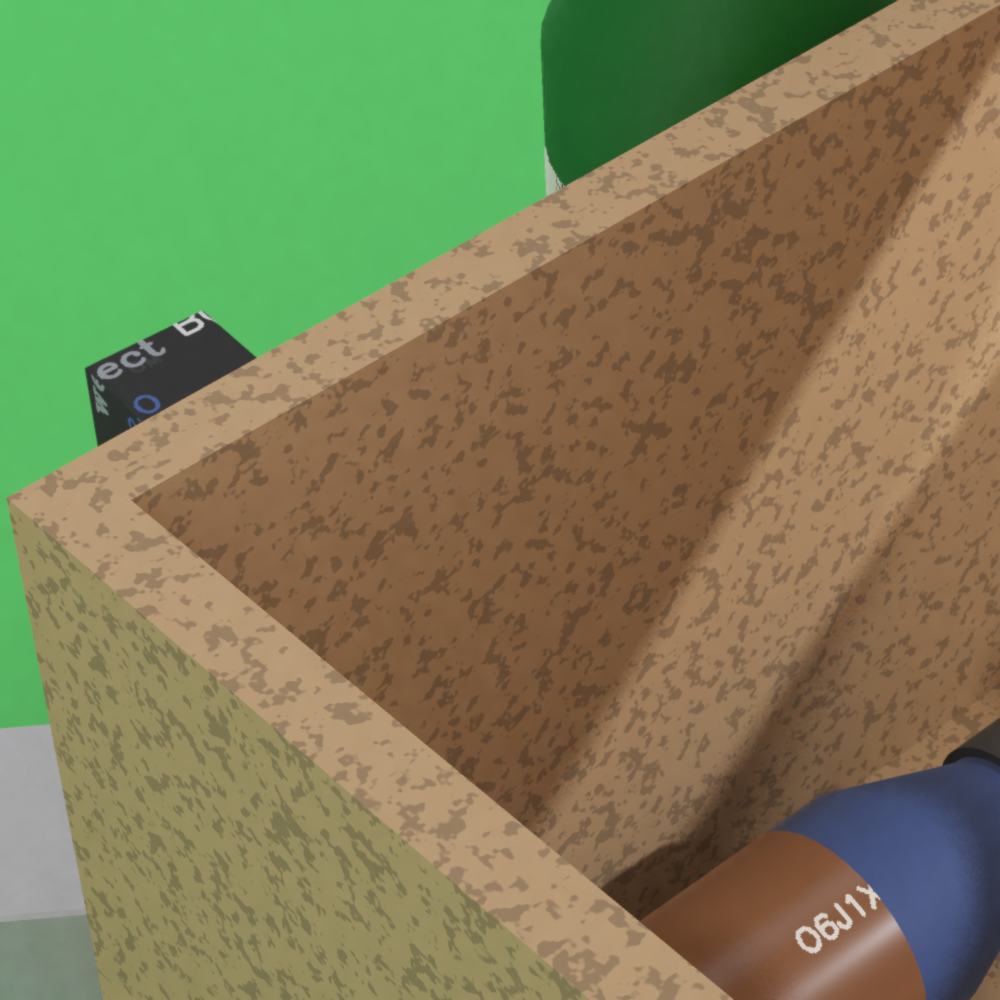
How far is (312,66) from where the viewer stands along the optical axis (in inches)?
32.88

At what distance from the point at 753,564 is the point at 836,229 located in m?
0.07

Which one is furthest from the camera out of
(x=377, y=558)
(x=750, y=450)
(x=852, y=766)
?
(x=852, y=766)

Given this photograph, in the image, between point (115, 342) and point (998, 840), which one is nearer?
point (998, 840)

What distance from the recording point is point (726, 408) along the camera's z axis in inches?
21.52

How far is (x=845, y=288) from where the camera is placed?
55.2cm

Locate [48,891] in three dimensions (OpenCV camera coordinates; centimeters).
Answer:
(-7.8, 6.7, 57.2)

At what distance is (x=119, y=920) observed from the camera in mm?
509

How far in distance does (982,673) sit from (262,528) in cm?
21.6

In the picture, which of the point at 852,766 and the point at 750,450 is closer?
the point at 750,450

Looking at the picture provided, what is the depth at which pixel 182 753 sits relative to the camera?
455mm

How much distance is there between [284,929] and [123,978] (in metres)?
0.07

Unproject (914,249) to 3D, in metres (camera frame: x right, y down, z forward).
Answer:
(0.070, -0.042, 0.560)

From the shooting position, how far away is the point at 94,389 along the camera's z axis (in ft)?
2.09

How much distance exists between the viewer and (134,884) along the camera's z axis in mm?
496

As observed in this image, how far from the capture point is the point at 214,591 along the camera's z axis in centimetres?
44.6

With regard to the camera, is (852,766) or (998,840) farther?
(852,766)

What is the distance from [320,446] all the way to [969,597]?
192 mm

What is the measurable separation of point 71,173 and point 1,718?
0.18 meters

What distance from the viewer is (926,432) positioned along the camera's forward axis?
0.59m

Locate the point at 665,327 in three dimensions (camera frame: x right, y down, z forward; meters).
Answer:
(0.026, -0.027, 0.524)

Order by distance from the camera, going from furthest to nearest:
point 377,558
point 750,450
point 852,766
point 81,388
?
point 81,388 → point 852,766 → point 750,450 → point 377,558

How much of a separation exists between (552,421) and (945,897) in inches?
4.63
